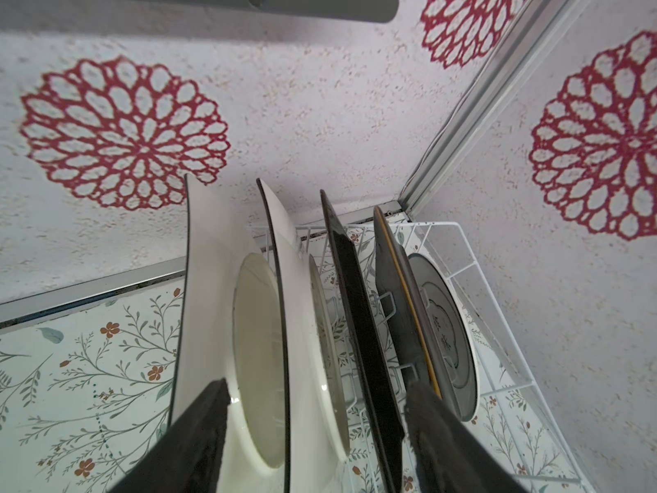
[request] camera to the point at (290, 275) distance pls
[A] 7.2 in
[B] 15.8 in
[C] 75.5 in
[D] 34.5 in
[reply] A
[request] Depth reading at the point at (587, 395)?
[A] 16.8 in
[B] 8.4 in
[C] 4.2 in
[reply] A
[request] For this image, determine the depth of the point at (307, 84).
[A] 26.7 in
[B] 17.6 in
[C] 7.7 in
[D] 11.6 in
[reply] D
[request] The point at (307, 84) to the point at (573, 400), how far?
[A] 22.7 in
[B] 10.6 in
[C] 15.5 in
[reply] A
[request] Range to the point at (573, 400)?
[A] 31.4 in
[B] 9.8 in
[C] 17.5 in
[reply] C
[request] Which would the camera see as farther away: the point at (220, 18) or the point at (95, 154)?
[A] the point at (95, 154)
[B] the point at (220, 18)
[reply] A
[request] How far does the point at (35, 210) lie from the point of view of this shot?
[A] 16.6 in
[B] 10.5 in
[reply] B
